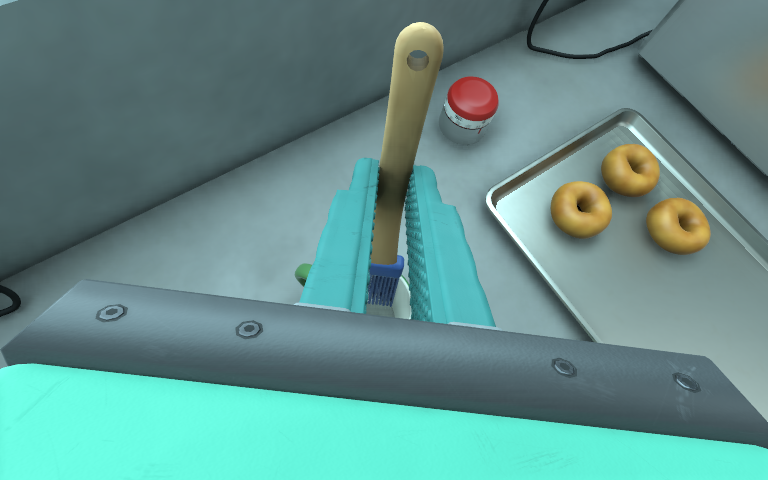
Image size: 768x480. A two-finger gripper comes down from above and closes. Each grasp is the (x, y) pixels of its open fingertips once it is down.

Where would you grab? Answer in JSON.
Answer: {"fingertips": [[646, 199], [694, 262]]}

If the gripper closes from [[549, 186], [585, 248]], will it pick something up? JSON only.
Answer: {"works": true}

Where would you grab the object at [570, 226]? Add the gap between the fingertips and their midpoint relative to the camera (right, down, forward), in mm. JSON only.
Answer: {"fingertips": [[548, 186], [602, 242]], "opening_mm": 90, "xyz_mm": [229, -31, 481]}

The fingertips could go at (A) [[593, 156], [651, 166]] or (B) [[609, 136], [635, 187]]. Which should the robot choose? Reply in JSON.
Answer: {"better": "A", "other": "finger_hits_object"}

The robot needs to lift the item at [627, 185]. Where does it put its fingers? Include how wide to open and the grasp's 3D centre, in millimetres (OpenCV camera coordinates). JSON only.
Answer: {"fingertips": [[612, 144], [617, 205]], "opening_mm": 90, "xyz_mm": [292, -83, 507]}

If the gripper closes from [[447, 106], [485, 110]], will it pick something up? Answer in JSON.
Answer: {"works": false, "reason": "too_narrow"}

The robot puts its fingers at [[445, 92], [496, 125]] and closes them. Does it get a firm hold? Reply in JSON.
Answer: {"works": true}

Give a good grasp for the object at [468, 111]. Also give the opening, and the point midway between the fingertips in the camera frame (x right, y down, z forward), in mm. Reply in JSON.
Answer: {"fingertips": [[436, 99], [498, 124]], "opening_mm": 82, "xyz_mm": [103, -157, 492]}

